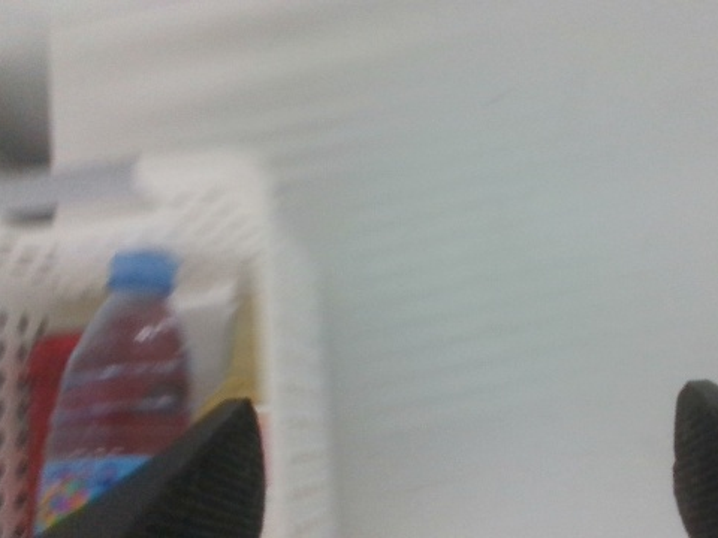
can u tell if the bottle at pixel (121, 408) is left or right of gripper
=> Left.
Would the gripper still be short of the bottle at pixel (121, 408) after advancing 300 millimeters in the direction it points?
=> No.
